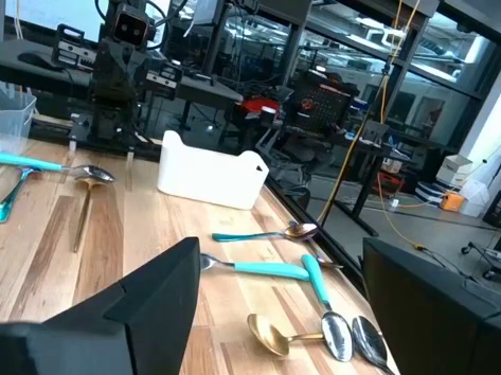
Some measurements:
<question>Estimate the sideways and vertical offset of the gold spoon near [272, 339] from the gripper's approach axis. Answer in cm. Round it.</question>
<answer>right by 1 and down by 19</answer>
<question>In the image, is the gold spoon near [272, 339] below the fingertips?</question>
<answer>yes</answer>
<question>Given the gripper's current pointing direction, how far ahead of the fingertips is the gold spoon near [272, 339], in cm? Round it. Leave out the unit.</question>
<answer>16</answer>
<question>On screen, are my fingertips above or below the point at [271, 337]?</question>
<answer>above</answer>
